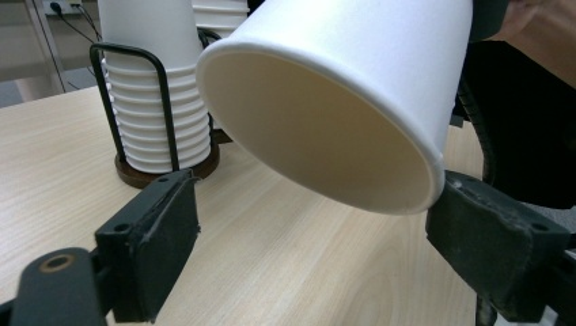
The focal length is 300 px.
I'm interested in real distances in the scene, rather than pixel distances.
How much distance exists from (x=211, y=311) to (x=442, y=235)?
0.156m

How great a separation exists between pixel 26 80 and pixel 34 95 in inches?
2.94

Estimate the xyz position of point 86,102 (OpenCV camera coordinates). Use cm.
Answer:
(-30.6, -9.2, 44.4)

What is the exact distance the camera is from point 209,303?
192 millimetres

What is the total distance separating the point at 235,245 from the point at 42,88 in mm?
1676

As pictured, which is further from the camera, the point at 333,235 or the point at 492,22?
the point at 333,235

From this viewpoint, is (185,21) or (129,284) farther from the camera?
(185,21)

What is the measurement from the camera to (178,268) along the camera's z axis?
81mm

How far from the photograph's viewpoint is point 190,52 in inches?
9.94

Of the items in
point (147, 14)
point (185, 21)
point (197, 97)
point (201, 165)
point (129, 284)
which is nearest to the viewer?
point (129, 284)

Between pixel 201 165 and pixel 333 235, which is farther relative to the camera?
pixel 201 165

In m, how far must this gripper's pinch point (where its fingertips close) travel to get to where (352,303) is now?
0.126

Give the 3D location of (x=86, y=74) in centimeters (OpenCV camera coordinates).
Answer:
(-103.4, -45.8, 149.9)

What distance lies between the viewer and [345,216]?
271 millimetres

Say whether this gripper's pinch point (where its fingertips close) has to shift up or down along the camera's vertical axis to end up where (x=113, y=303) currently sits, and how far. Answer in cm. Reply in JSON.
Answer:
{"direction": "down", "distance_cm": 2.3}

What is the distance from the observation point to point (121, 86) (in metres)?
0.242

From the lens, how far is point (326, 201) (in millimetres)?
287

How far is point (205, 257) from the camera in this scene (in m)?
0.222

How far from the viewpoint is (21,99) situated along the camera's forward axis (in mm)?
1440

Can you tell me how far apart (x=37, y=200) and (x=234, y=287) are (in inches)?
7.93

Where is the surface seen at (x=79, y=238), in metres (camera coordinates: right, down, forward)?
(-0.162, 0.058, 0.228)

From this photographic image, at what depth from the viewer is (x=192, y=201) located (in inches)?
3.60

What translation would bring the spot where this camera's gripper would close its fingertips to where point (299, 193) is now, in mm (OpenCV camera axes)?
(2, 23, 180)

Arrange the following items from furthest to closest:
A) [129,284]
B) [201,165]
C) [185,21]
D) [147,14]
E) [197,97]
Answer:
[201,165] → [197,97] → [185,21] → [147,14] → [129,284]

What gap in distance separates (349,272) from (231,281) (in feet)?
0.284

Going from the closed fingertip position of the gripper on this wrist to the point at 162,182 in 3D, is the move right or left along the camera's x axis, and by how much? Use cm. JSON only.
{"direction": "left", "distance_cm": 4.6}

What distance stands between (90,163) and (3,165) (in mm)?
82
